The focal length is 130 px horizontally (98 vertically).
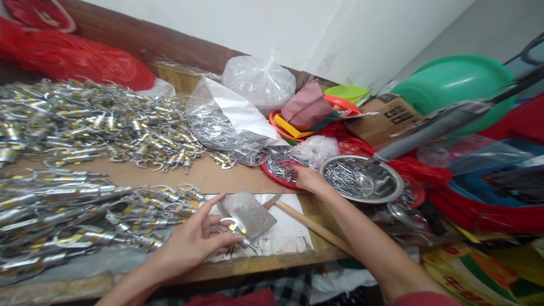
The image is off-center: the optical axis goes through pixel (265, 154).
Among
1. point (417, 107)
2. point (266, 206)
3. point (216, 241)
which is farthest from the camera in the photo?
point (417, 107)

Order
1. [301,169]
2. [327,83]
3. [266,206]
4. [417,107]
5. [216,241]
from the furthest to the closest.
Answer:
[327,83] > [417,107] > [301,169] > [266,206] > [216,241]

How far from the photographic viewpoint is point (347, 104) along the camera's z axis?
45.5 cm

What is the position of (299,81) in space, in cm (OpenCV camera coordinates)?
(16.6, -47.3, 65.5)

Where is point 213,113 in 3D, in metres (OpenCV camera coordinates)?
(-0.160, -0.169, 0.423)

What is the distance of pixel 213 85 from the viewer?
383mm

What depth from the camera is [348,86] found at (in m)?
0.61

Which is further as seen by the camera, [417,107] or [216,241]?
[417,107]

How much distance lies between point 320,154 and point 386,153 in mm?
206

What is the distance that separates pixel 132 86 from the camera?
0.46 metres

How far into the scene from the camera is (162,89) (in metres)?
0.57

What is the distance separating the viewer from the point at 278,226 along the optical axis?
0.30 meters

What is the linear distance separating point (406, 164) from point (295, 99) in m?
0.48

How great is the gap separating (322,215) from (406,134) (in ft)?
0.99

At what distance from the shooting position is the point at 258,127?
42.0 cm

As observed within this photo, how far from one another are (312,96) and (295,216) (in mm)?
438

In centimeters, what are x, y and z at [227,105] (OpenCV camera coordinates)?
(-11.7, -20.5, 42.6)

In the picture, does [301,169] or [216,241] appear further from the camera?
[301,169]

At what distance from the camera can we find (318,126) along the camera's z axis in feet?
1.50

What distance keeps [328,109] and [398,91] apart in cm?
31.5

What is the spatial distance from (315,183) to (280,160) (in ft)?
0.60

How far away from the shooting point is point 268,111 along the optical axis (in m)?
0.55

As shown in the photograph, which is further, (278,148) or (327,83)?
(327,83)
